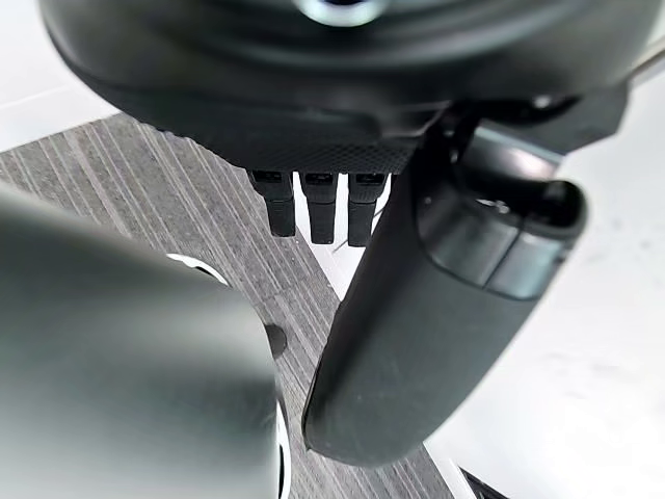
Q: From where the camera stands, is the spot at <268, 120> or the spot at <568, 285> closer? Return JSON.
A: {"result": "spot at <268, 120>"}
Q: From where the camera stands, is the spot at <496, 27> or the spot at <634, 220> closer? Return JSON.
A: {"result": "spot at <496, 27>"}
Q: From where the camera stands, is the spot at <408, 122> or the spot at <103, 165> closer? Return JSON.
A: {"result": "spot at <408, 122>"}
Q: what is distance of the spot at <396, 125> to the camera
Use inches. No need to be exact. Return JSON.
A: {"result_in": 2}
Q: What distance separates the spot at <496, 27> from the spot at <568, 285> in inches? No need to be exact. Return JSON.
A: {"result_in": 8}
